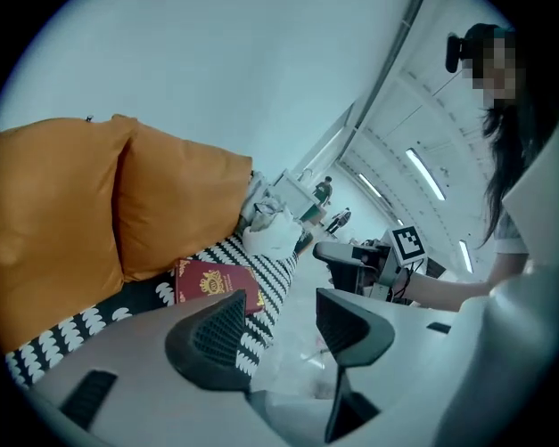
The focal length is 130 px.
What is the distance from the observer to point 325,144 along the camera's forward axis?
2.80 metres

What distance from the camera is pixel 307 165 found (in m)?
3.02

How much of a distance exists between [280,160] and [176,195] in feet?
3.27

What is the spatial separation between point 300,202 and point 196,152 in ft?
4.13

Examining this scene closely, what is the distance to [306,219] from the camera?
10.422ft

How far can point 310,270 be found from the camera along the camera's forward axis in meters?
1.92

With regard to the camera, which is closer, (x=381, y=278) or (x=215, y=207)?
(x=381, y=278)

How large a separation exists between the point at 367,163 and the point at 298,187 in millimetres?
4220

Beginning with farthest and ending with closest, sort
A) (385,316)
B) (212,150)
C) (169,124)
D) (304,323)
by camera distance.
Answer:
1. (304,323)
2. (212,150)
3. (169,124)
4. (385,316)

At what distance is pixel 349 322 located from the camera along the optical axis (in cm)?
5.6

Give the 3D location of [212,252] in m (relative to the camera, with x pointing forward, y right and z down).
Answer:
(0.502, -0.269, 0.116)

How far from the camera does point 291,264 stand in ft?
2.89

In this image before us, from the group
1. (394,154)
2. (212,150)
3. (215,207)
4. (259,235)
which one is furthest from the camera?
(394,154)

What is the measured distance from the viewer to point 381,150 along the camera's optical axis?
2.58m

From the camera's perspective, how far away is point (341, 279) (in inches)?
8.70

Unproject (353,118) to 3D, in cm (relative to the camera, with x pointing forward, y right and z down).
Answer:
(226.1, 159.1, -226.8)

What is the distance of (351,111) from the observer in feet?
6.50

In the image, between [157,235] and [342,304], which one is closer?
[342,304]

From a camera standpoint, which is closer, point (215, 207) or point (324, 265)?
point (215, 207)

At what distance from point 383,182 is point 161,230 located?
573.2 centimetres

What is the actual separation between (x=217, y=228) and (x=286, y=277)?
1.538ft

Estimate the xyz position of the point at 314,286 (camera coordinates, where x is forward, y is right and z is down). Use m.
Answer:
(1.631, 0.455, 0.822)

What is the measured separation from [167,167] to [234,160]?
0.28 meters
